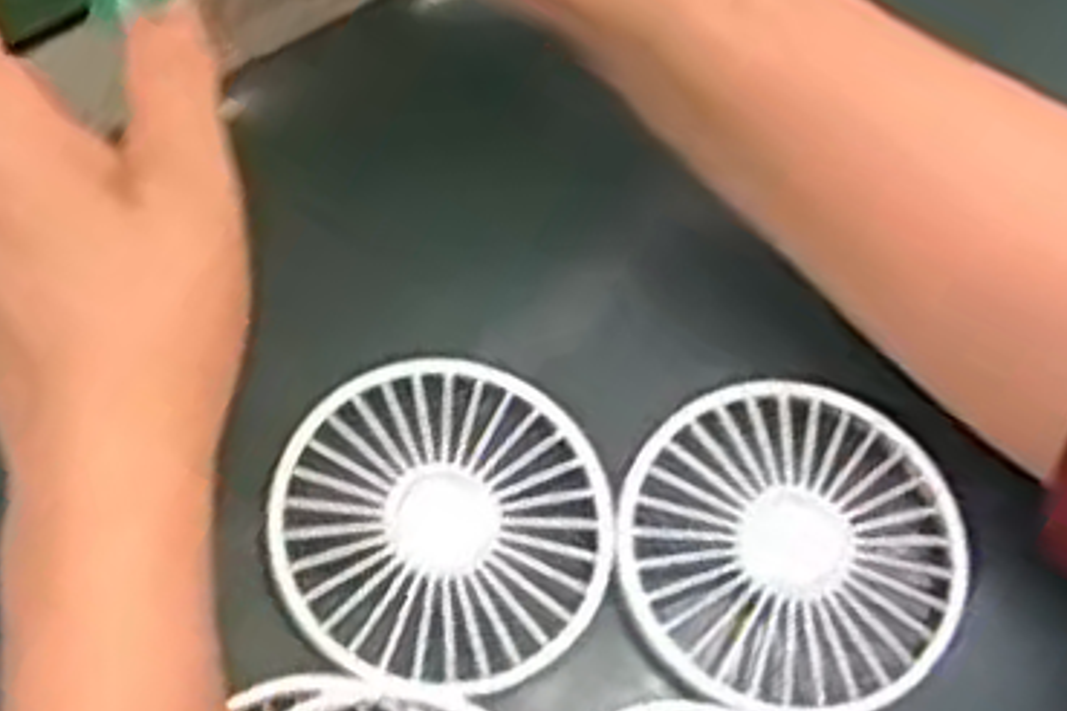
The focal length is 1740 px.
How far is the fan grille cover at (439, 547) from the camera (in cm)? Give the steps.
Opposite edges: (264, 526), (612, 526)
Actual size: about 9.0 cm
Size in pixels = 612 - 264 = 348 px
Depth = focal length * actual size / size in pixels = 1740 * 9.0 / 348 = 45.0 cm
